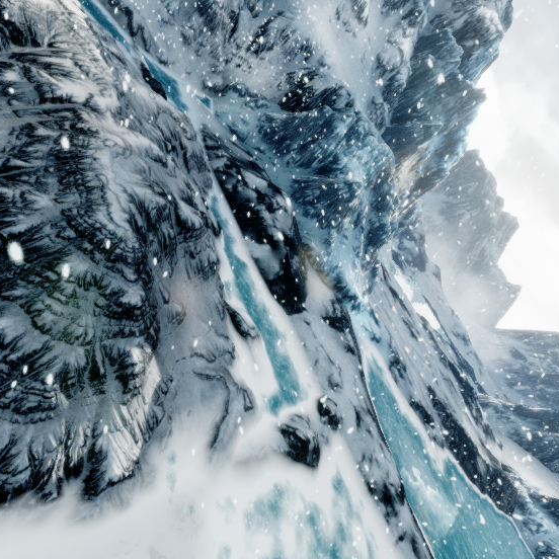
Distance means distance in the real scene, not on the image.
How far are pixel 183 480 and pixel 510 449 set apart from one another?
3886cm

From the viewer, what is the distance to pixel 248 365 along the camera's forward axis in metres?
7.38

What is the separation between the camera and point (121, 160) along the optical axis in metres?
4.82

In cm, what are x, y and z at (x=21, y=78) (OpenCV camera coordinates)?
(-369, -287, 455)

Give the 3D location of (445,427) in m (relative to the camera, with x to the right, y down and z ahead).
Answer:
(9.18, 8.31, 18.28)

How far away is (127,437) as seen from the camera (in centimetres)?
401

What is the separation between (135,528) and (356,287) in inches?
601

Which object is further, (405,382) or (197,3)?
(405,382)

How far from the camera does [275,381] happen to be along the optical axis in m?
8.13

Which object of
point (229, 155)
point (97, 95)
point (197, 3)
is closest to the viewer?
point (97, 95)

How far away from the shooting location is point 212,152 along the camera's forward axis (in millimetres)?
11594

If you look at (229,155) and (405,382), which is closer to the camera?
(229,155)

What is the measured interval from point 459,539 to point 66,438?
16157mm

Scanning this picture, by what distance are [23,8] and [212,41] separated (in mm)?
11504

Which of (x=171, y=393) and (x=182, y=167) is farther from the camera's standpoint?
(x=182, y=167)

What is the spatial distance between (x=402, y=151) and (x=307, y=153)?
16.5 m

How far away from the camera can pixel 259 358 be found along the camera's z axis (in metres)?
7.77

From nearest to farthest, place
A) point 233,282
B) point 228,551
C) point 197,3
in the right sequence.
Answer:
point 228,551, point 233,282, point 197,3

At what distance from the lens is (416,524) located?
9514 millimetres

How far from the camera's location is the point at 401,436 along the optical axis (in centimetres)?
1358

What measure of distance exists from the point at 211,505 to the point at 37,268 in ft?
13.8

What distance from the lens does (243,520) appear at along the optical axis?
5317 millimetres

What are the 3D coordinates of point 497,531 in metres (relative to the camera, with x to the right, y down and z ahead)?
(12.36, 14.35, 18.58)
